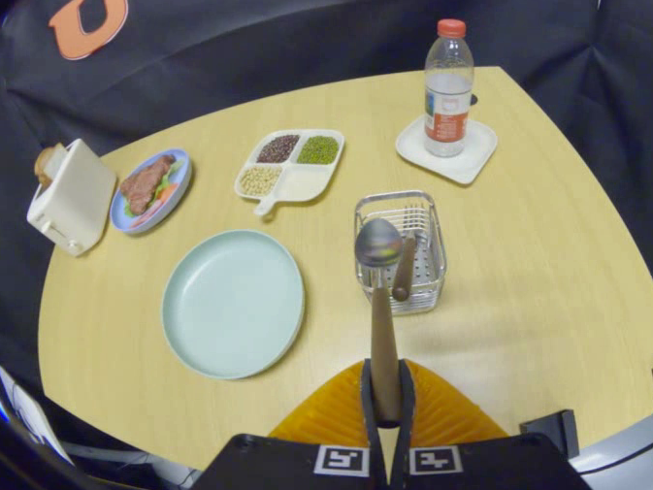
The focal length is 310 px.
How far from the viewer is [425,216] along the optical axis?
12.01 inches

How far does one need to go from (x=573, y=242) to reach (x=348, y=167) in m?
0.336

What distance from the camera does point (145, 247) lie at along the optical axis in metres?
0.480

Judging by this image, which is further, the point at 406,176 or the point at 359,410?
the point at 406,176

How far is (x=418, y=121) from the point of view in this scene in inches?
17.91

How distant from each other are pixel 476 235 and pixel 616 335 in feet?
0.716

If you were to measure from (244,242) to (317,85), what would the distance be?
1.613ft

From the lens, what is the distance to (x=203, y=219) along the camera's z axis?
1.561 ft

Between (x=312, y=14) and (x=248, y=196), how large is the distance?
0.514 metres

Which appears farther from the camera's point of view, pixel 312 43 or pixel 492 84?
pixel 312 43

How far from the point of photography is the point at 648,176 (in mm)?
436

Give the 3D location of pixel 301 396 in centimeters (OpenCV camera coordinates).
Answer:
(-3.5, 18.0, 29.2)

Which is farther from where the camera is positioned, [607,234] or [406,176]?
[406,176]

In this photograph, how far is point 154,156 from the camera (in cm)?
57.4

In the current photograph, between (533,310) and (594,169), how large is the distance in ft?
2.510

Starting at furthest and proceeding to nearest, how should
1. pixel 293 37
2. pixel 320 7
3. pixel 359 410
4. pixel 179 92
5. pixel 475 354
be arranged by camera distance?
pixel 179 92
pixel 293 37
pixel 320 7
pixel 475 354
pixel 359 410

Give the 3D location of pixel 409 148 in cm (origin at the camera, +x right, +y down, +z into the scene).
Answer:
(12.0, -16.4, 43.4)

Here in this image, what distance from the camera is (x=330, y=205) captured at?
0.424m

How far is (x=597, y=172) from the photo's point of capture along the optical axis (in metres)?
0.634

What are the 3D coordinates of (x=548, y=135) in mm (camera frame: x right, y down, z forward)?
(352, -206, 383)

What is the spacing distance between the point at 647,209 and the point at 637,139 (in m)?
0.218

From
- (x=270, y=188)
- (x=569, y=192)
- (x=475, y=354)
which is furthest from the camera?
(x=270, y=188)

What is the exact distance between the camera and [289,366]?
315 mm
